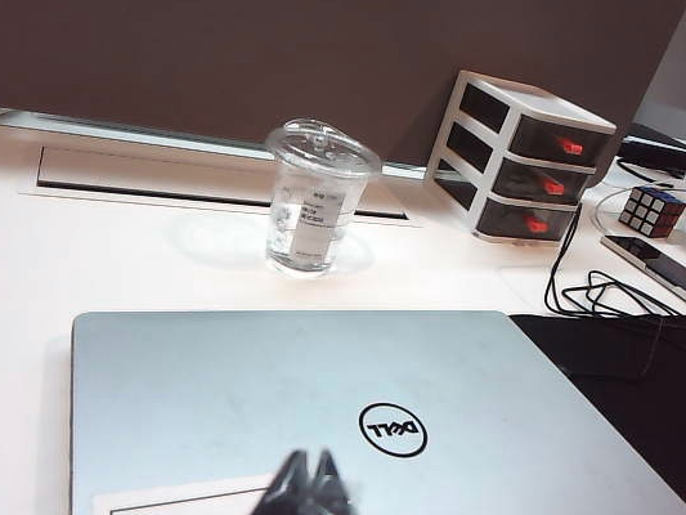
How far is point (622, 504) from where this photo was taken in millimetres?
327

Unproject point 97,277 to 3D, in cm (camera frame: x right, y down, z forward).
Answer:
(-17.2, 1.4, 41.9)

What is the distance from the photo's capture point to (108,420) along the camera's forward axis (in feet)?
0.939

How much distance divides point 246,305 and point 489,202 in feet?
1.113

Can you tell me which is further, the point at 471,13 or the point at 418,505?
the point at 471,13

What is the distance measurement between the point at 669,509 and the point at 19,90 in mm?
644

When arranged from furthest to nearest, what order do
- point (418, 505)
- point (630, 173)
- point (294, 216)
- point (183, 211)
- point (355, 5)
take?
point (630, 173)
point (355, 5)
point (183, 211)
point (294, 216)
point (418, 505)

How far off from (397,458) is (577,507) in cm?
10.2

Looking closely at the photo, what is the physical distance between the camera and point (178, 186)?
58.6cm

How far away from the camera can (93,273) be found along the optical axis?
42.2 cm

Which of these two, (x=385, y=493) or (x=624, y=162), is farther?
(x=624, y=162)

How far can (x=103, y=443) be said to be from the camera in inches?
10.81

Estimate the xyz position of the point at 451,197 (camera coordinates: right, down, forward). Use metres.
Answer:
(0.137, -0.076, 0.734)

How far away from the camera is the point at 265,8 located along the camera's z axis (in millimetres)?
614

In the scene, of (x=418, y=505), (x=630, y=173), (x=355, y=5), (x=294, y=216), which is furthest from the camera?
(x=630, y=173)

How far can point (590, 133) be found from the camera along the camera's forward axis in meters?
0.637

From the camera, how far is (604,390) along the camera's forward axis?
17.36 inches

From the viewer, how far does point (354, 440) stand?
316 mm

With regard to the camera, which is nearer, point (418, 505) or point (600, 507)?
point (418, 505)

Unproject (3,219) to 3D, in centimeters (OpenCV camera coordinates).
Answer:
(-25.5, -2.9, 45.4)

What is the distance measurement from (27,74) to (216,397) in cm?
43.7

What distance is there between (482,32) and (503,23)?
0.031 metres

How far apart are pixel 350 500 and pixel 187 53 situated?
49.8cm
